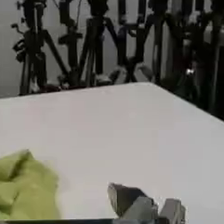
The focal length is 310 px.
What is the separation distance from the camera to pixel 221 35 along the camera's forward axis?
1.41m

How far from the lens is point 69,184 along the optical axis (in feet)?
1.20

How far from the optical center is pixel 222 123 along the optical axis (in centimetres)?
54.1

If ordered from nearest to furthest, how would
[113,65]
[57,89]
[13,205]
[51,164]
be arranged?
1. [13,205]
2. [51,164]
3. [57,89]
4. [113,65]

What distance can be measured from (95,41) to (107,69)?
0.20 metres

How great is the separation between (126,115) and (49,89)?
25.65 inches

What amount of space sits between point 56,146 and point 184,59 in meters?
0.94

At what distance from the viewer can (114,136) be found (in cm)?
49.4

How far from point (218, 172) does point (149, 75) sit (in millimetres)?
1119

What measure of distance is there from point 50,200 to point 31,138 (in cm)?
18.4

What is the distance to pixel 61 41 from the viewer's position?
1213mm

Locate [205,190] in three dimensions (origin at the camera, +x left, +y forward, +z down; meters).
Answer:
(-0.099, 0.362, 0.086)

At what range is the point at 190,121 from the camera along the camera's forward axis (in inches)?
21.70

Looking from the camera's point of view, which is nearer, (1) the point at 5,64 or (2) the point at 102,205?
(2) the point at 102,205

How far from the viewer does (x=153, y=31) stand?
1.54 m

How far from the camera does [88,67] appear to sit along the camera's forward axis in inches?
51.64

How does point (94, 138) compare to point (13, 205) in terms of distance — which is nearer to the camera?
point (13, 205)

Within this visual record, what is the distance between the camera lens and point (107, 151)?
0.45m

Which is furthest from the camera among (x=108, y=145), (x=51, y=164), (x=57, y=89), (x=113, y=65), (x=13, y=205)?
(x=113, y=65)

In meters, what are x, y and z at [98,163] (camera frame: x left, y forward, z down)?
(0.018, 0.416, 0.068)

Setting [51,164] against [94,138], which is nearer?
[51,164]

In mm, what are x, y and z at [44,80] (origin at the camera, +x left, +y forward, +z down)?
(251, 1140, -119)

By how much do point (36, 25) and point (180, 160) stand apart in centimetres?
81.6
